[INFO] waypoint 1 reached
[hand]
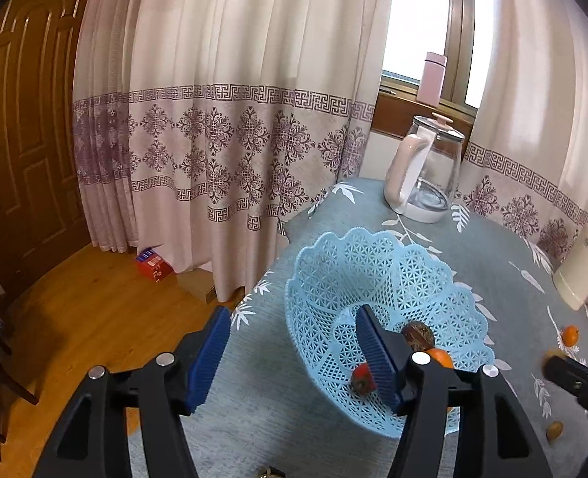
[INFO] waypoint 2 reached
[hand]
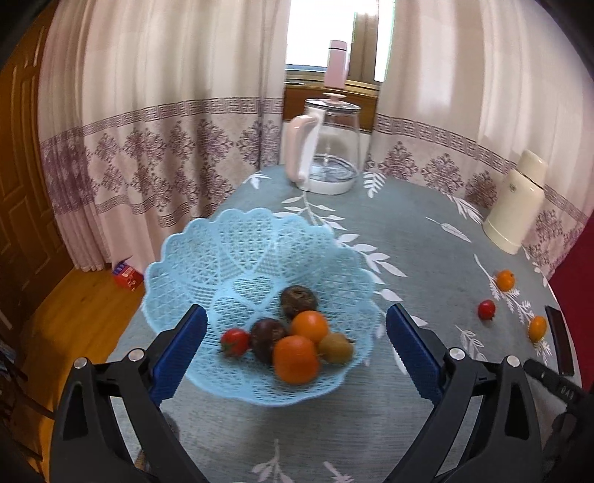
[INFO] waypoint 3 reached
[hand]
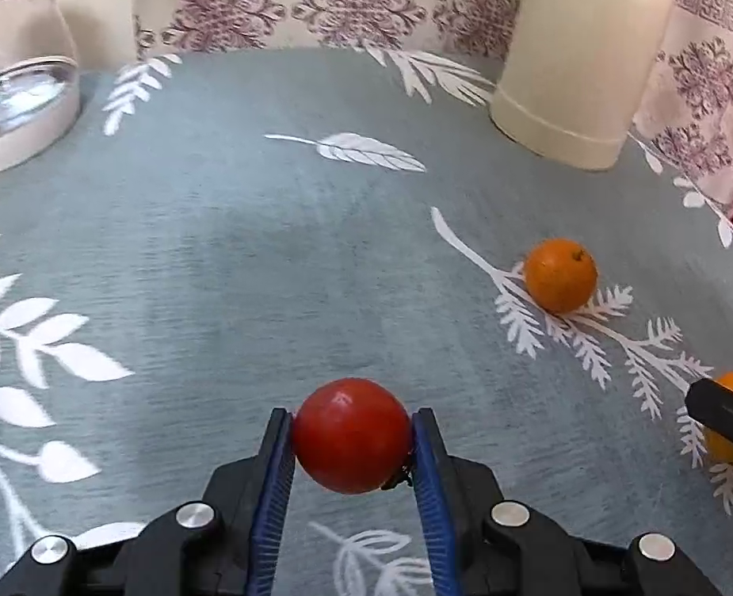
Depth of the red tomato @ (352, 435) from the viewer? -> Its depth is about 105 mm.
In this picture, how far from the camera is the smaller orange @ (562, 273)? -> Maybe 232 mm.
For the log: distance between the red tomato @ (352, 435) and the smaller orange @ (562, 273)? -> Around 168 mm.
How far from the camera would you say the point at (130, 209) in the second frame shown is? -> Close to 882 mm.
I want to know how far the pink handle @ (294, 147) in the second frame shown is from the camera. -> The depth is 378 mm.
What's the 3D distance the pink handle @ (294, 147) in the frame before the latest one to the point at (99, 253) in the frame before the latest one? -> About 1413 mm apart.
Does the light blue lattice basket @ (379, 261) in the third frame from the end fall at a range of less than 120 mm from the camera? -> No.
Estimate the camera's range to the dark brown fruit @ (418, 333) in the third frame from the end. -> 205 mm or so.
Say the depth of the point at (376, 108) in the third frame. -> Close to 374 mm.
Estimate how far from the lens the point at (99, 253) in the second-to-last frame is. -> Its depth is about 1040 mm.
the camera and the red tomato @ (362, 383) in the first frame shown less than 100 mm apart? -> No.
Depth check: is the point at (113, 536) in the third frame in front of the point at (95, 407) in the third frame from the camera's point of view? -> Yes.
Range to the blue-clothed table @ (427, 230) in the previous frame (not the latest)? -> Its depth is about 387 mm.
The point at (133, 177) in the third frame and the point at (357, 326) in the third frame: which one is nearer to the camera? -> It's the point at (357, 326) in the third frame.
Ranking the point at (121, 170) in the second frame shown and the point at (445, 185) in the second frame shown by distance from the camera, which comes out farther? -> It's the point at (121, 170) in the second frame shown.
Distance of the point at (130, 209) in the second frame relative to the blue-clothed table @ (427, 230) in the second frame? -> It comes to 1164 mm.
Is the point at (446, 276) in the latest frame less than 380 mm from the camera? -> Yes.
